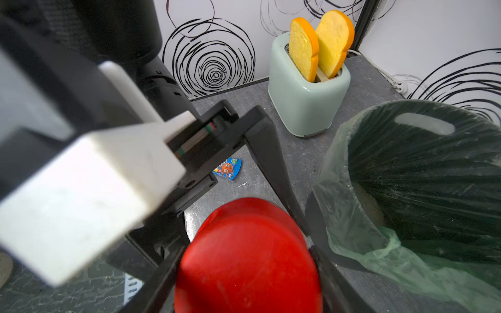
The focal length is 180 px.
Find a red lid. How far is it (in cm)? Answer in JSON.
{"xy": [248, 269], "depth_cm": 7.3}
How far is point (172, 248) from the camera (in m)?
0.116
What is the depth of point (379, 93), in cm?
55.6
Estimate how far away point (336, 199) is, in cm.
19.4
